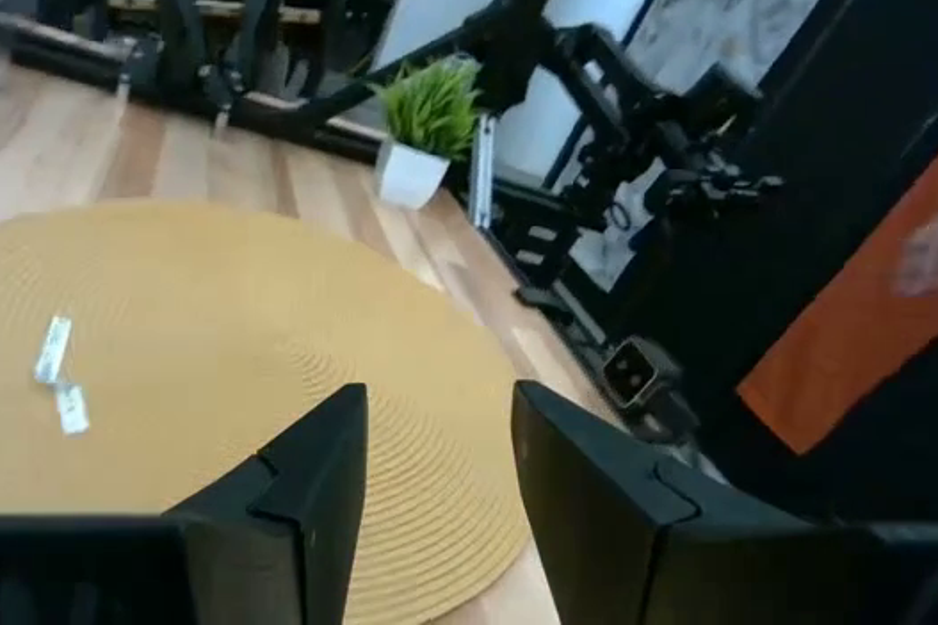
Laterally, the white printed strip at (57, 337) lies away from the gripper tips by 19 cm to the left.
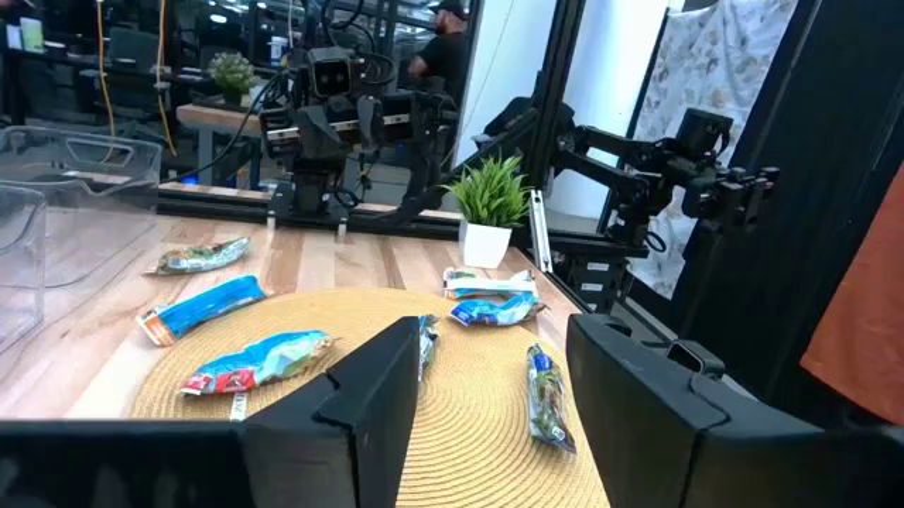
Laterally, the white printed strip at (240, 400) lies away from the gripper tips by 17 cm to the left.
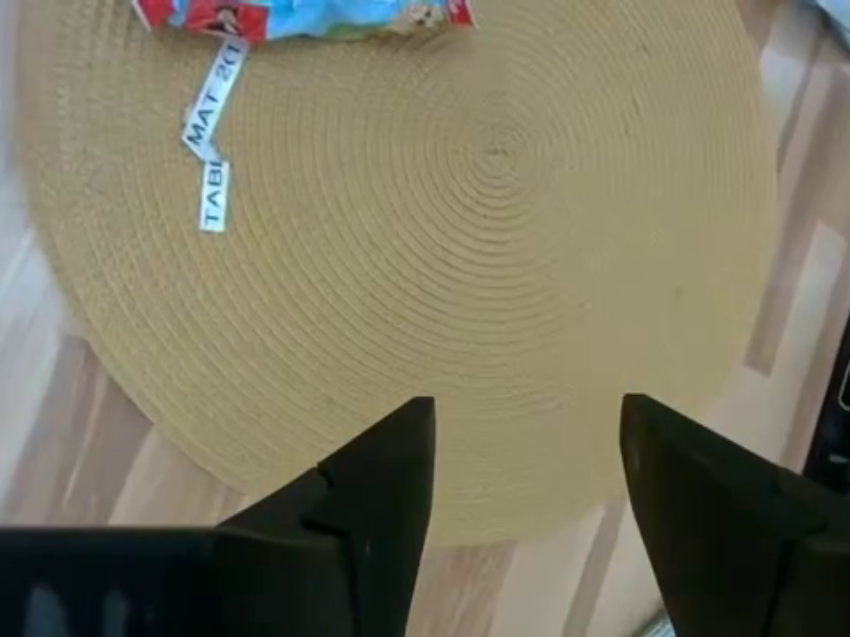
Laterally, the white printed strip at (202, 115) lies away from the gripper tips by 12 cm to the left.
